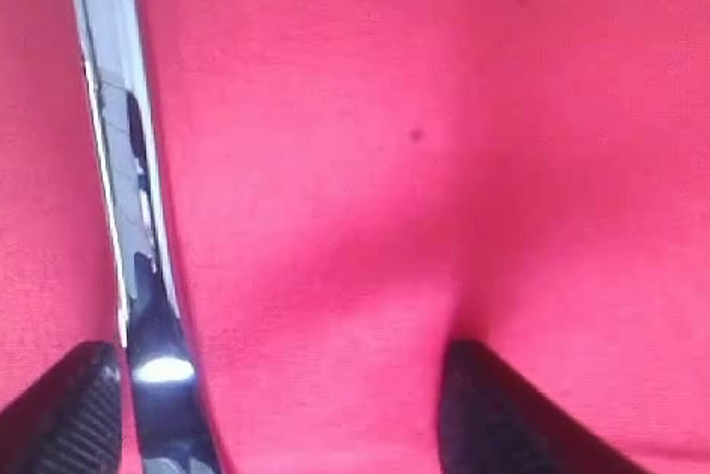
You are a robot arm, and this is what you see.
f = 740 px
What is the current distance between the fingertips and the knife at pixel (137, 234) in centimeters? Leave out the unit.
3.6
